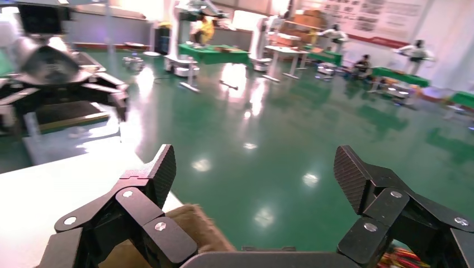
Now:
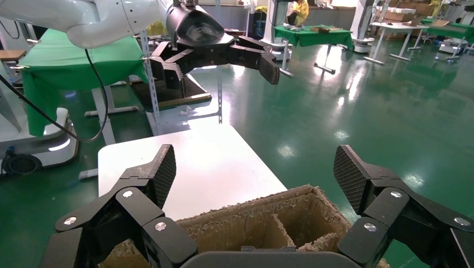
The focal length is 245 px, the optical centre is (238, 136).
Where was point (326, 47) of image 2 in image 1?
[230, 65]
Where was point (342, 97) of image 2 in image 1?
[247, 112]
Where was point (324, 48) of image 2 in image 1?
[229, 66]
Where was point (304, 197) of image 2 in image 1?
[184, 216]
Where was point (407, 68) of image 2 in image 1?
[297, 85]
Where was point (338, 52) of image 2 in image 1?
[243, 69]
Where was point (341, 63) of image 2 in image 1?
[245, 80]
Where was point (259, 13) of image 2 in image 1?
[164, 29]
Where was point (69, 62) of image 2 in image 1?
out of view
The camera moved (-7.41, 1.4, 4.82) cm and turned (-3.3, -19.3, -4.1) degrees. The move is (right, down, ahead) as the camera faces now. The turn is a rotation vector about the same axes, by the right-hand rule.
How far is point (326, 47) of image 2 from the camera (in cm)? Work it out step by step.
Match in image 1: (230, 65)
Lens distortion: small
With the camera's turn undone = (230, 65) rotated by (3.3, 19.3, 4.1) degrees = (322, 48)
Disparity in x = 322 - 326 = -4 px, too small to triangulate
Estimated depth ≈ 553.4 cm
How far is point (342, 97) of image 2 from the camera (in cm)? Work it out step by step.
Match in image 1: (247, 112)
Lens distortion: small
With the camera's turn undone = (247, 112) rotated by (3.3, 19.3, 4.1) degrees = (337, 99)
Disparity in x = 337 - 342 = -5 px, too small to triangulate
Estimated depth ≈ 322.3 cm
